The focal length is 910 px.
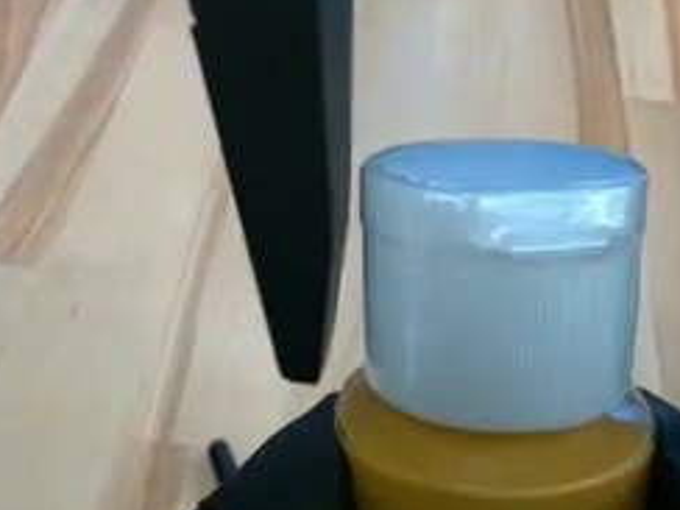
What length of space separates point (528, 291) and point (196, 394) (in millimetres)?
237

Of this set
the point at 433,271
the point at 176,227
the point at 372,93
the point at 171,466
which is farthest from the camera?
the point at 372,93

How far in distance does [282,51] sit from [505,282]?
0.087 feet

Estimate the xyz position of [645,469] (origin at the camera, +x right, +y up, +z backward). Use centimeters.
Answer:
(2.9, -2.0, -8.2)

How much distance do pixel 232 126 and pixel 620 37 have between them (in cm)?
39.6

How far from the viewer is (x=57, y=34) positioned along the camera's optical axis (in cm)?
42.5

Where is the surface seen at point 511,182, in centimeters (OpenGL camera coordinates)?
(1.5, 0.6, -7.6)

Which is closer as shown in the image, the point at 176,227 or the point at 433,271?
the point at 433,271

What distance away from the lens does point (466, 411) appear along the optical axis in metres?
0.078

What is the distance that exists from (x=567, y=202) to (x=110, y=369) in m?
0.254

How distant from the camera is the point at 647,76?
1.362 feet

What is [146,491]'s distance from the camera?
276 millimetres

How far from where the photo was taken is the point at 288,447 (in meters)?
0.089

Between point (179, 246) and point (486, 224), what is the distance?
0.912 ft

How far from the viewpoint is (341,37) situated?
0.083 meters

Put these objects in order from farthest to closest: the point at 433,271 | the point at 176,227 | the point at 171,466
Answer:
the point at 176,227
the point at 171,466
the point at 433,271

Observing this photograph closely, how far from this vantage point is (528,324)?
75 mm

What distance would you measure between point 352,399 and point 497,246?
25 millimetres

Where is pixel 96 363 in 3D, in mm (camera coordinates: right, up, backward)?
(-79, -36, -306)

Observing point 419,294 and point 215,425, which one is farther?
point 215,425

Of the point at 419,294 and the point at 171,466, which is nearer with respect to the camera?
the point at 419,294

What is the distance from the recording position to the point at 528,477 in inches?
3.02

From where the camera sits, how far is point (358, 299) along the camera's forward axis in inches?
12.81
